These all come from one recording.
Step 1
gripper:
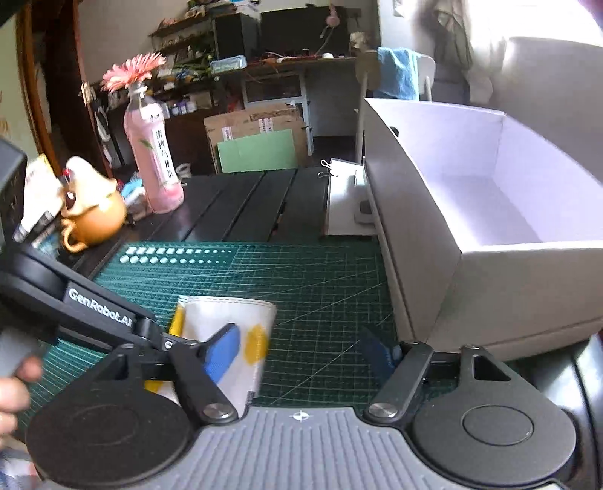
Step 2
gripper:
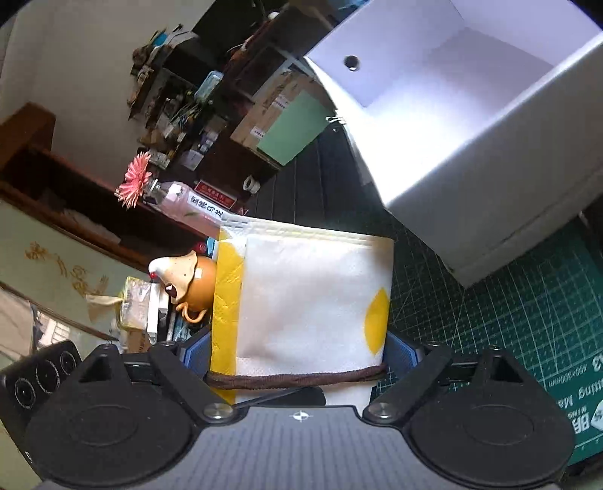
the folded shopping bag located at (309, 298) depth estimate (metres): 0.11
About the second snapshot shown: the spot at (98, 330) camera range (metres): 1.43
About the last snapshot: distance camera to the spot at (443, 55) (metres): 0.24
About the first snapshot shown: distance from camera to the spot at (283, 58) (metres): 1.49
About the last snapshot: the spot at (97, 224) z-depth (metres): 2.34
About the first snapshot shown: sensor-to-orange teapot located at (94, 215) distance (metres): 0.32
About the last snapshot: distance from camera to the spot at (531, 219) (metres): 0.12
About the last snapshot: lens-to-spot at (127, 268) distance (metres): 1.84
